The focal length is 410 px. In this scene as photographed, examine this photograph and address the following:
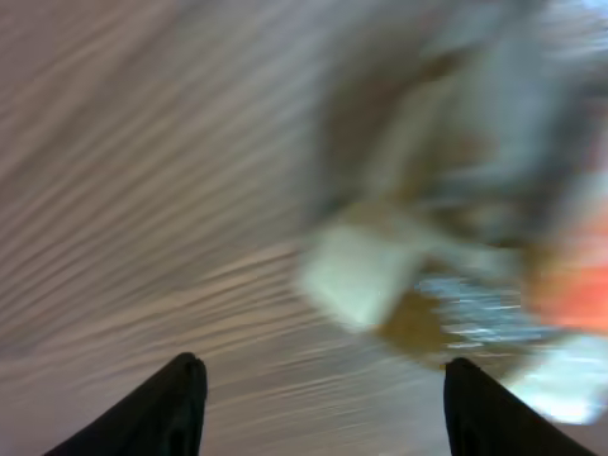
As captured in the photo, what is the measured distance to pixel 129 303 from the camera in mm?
248

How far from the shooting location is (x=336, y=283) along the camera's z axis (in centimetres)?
20.6

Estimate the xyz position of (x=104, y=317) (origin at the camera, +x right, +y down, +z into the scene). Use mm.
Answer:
(-119, 54, 256)

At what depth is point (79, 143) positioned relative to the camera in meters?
0.209

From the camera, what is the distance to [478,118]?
16.9 cm

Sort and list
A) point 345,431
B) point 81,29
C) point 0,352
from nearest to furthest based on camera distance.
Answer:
point 81,29 < point 345,431 < point 0,352

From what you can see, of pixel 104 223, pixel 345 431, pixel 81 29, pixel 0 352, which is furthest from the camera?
pixel 0 352

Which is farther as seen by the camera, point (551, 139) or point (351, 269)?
point (351, 269)

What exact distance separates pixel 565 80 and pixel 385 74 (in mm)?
72

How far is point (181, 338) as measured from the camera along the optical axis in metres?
0.253

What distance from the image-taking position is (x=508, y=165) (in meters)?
0.174

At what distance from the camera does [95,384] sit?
285 mm

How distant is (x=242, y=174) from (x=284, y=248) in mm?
44

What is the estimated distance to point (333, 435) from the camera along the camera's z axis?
0.268 m

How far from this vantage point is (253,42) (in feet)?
0.567

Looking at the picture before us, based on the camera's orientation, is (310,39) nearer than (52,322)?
Yes

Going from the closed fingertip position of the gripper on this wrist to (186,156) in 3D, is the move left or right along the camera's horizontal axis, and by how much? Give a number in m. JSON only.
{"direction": "left", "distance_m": 0.063}

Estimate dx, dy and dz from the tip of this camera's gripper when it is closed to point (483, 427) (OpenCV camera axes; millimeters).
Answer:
(25, 1, -25)

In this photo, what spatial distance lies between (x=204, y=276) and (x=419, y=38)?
6.28 inches

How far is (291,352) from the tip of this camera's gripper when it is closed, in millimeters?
154

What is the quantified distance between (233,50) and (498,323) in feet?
0.537

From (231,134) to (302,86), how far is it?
4.0 cm

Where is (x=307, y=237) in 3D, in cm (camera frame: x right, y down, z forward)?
(0.2, 0.5, 20.8)

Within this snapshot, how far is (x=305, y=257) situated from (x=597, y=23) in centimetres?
15.8

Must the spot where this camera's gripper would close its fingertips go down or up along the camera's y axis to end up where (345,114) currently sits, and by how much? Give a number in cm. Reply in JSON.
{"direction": "up", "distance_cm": 8.4}

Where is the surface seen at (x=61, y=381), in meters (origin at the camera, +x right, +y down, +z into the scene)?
(-0.164, 0.104, 0.290)

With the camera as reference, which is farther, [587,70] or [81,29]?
[81,29]
